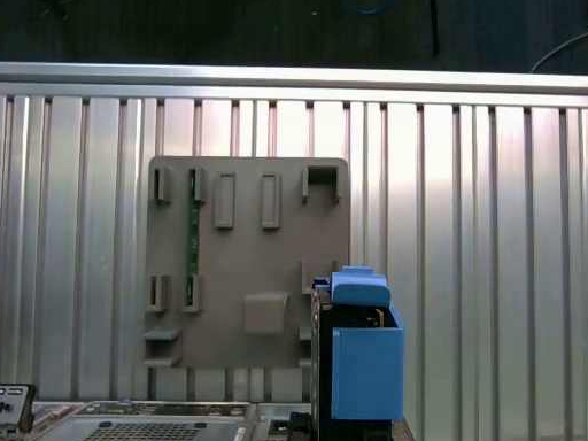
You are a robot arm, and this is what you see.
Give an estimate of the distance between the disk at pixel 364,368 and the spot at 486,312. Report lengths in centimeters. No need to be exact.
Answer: Roughly 40 cm.
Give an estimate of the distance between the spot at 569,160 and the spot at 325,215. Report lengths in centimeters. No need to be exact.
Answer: Roughly 27 cm.
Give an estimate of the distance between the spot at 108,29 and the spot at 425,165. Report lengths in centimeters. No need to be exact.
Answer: Roughly 123 cm.
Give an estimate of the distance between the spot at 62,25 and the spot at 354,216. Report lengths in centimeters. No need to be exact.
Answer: Roughly 130 cm.
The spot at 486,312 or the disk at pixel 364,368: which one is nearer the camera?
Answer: I'd say the disk at pixel 364,368.
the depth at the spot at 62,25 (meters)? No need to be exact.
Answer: It's roughly 1.39 m from the lens.
